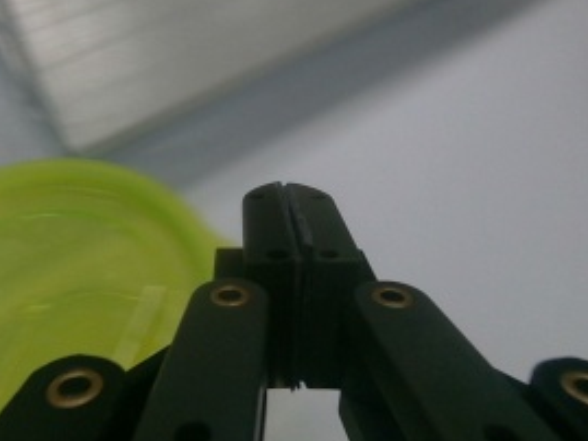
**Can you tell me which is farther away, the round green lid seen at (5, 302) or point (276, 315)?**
The round green lid seen at (5, 302)

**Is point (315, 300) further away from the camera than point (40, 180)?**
Nope

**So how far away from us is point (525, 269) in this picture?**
22.0 centimetres

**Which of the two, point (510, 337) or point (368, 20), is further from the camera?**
Point (368, 20)

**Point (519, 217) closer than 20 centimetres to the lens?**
Nope

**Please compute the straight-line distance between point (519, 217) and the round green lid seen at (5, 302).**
23.3 centimetres

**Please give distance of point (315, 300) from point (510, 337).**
14.5 centimetres

